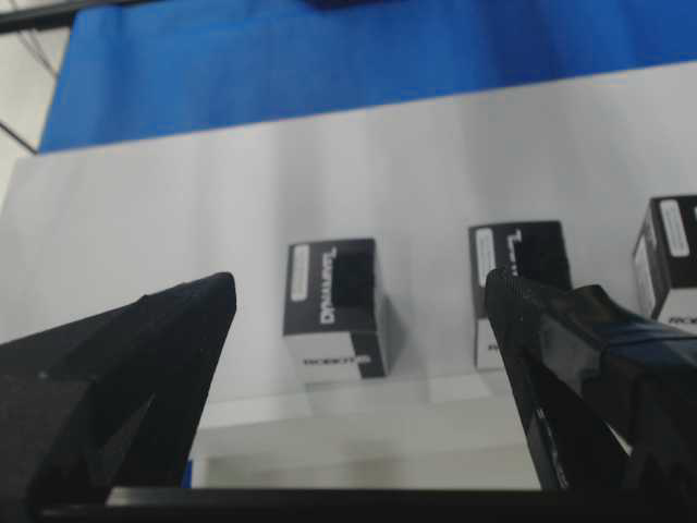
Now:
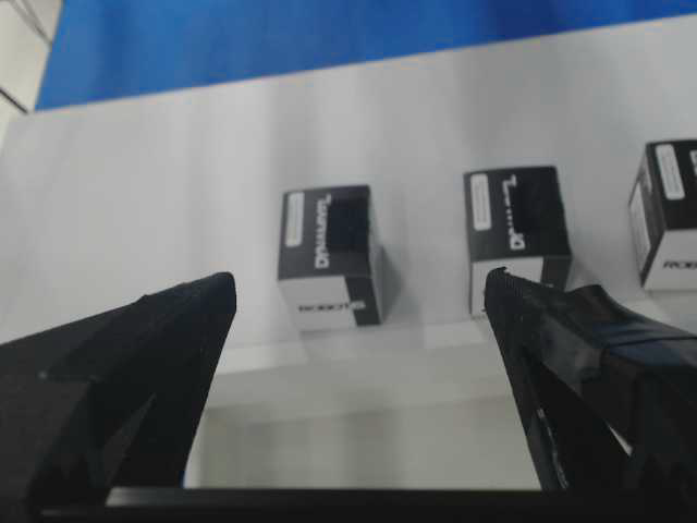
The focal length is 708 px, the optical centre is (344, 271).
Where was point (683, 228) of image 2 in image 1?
[688, 286]
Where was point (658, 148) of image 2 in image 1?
[662, 203]
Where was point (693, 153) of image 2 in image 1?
[695, 209]
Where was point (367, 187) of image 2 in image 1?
[372, 241]
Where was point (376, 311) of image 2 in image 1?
[381, 363]
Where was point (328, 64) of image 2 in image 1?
[332, 107]
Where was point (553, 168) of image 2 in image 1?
[559, 223]
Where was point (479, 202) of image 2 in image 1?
[484, 256]
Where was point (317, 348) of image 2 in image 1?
[322, 400]
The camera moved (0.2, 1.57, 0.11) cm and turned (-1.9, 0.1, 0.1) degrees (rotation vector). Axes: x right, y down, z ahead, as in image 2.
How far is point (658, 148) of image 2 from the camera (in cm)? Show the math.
In image 1: (662, 203)
Lens distortion: small
Without the rotation = (662, 203) rotated by (1.9, -0.1, -0.1) degrees = (662, 179)
Shift in y = 179 - 148 = 31 px
Pixels from centre = 179 - 271 = -92 px
Depth = (focal length * move down - pixels from centre * move ahead) / shift = (708 * 1.57 - (-92) * 0.11) / 31 = (1111.56 - (-10.12)) / 31 = 1121.68 / 31 = 36.2 cm
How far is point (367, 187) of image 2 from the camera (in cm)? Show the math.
In image 1: (372, 241)
Lens distortion: small
Without the rotation = (372, 241) rotated by (1.9, -0.1, -0.1) degrees = (371, 217)
Shift in y = 217 - 187 = 30 px
Pixels from centre = 217 - 271 = -54 px
Depth = (focal length * move down - pixels from centre * move ahead) / shift = (708 * 1.57 - (-54) * 0.11) / 30 = (1111.56 - (-5.94)) / 30 = 1117.5 / 30 = 37.2 cm
